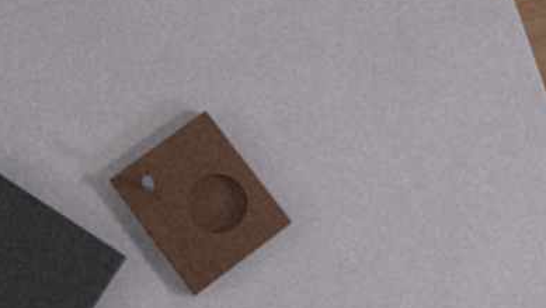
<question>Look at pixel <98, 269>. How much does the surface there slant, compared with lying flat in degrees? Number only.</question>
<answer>0</answer>
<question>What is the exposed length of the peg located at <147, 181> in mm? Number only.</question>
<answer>13</answer>
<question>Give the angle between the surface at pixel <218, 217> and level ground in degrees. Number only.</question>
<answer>0</answer>
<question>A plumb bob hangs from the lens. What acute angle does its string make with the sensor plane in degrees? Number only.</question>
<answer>76</answer>
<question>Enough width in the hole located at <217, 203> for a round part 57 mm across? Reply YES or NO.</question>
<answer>NO</answer>
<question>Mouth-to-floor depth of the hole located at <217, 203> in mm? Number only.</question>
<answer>5</answer>
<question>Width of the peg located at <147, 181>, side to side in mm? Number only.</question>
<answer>5</answer>
